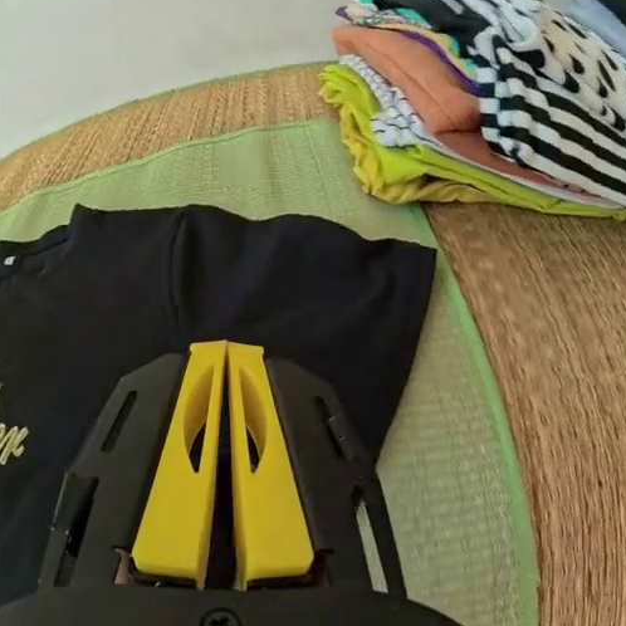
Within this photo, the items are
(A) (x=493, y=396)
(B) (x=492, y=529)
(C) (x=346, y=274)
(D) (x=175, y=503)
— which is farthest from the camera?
(C) (x=346, y=274)

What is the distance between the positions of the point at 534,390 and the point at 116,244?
366 mm

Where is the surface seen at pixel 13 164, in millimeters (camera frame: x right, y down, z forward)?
(-577, -330, 506)

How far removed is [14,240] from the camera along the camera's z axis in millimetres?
349

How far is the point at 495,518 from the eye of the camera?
16.7 cm

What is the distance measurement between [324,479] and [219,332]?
178mm

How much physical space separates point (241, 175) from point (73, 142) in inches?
15.59

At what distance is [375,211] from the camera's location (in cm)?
30.5

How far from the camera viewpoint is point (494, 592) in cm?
14.3

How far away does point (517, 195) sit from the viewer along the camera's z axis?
282 mm

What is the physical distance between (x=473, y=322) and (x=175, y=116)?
0.500 meters

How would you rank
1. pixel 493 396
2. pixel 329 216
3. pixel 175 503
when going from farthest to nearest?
1. pixel 329 216
2. pixel 493 396
3. pixel 175 503

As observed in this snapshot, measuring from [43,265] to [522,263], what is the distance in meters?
0.459

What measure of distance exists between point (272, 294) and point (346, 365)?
0.073 meters

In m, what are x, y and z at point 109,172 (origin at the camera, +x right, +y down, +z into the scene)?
(-0.261, -0.198, 0.402)

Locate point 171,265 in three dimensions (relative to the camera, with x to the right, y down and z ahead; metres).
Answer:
(-0.115, -0.041, 0.275)

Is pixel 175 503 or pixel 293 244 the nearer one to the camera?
pixel 175 503

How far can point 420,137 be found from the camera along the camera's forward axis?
0.256 m

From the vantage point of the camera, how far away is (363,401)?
0.667ft

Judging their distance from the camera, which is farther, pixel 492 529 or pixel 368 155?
pixel 368 155

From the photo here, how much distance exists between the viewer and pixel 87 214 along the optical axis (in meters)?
0.331

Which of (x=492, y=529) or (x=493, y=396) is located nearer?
(x=492, y=529)

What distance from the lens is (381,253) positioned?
10.32 inches
